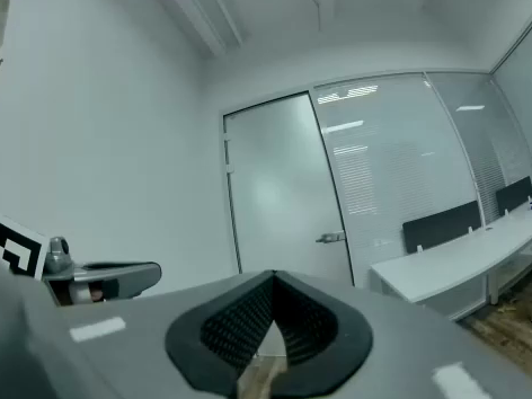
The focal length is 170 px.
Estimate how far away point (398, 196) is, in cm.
109.3
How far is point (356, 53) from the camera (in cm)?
139.1
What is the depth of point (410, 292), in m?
0.507
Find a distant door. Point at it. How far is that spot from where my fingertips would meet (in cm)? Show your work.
Where the fingertips would meet: at (264, 269), depth: about 10.7 cm
Distant door: at (278, 187), depth: about 133.2 cm
Ahead = object depth - fingertip depth = 133.2 - 10.7 = 122.5 cm
Right of the fingertips: about 4.1 cm
Down from the fingertips: about -6.5 cm
Straight-line distance = sqrt(ahead^2 + right^2 + down^2) = sqrt(122.5^2 + 4.1^2 + (-6.5)^2) = 122.7 cm
